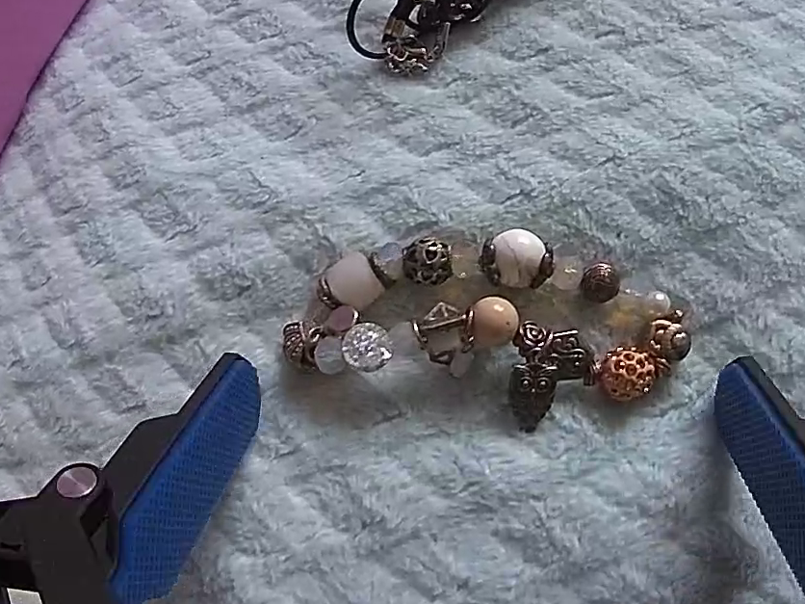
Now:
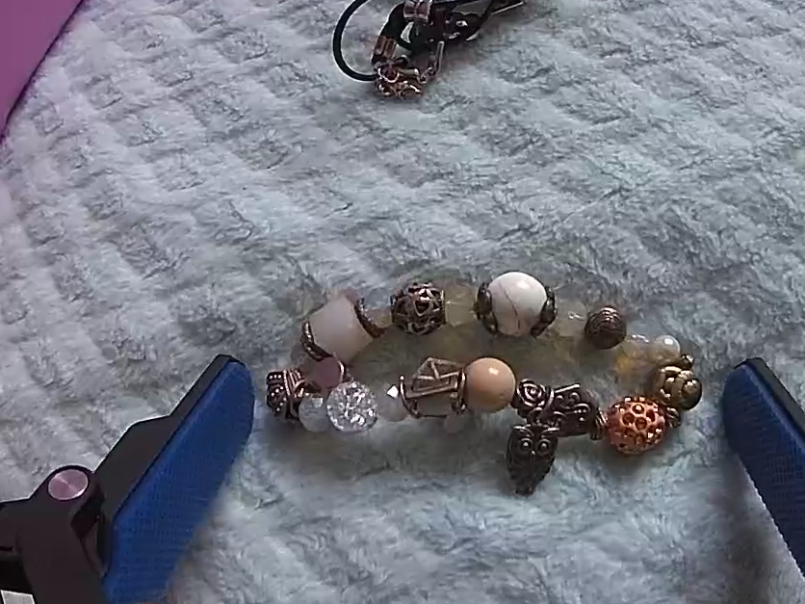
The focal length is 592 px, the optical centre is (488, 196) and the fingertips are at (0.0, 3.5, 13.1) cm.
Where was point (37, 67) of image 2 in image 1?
[54, 49]
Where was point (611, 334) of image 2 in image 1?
[605, 288]
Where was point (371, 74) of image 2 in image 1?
[381, 53]
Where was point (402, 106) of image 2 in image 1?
[411, 82]
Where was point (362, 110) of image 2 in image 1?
[373, 86]
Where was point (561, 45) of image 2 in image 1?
[560, 27]
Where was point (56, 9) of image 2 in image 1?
out of view
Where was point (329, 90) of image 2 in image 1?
[342, 67]
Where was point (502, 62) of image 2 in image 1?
[504, 42]
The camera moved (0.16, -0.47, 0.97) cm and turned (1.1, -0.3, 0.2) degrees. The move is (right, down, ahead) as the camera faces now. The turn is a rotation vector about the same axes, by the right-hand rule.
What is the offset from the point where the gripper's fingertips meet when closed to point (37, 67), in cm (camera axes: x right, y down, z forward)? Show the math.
Match in image 1: (54, 49)
Lens distortion: too large to triangulate
Estimated depth ≈ 15.1 cm
Right of the camera ≈ -15.0 cm
Down from the camera ≈ -4.3 cm
Offset = (right, down, depth) - fingertips = (-15.0, -4.3, 15.1) - (0.0, 3.5, 13.1) = (-15.0, -7.8, 2.0) cm
Between the fingers? no
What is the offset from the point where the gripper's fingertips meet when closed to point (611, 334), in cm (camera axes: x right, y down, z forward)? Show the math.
Match in image 1: (605, 288)
Lens distortion: small
Without the rotation = (605, 288) rotated by (-1.1, 0.3, -0.2) degrees = (609, 299)
Disparity in y = 299 - 334 = -35 px
Pixels from centre = 299 - 196 = 103 px
Depth = (focal length * move down - pixels from centre * move ahead) / disparity = (592 * (-0.47) - 103 * 0.97) / (-35) = (-278.24 - 99.91) / (-35) = -378.15 / (-35) = 10.8 cm
Right of the camera = (x - centre x) * depth / focal length = (611 - 488) * 10.8 / 592 = 2.2 cm
Down from the camera = (y - centre y) * depth / focal length = (334 - 196) * 10.8 / 592 = 2.5 cm
Offset = (right, down, depth) - fingertips = (2.2, 2.5, 10.8) - (0.0, 3.5, 13.1) = (2.2, -1.0, -2.3) cm
Between the fingers? maybe
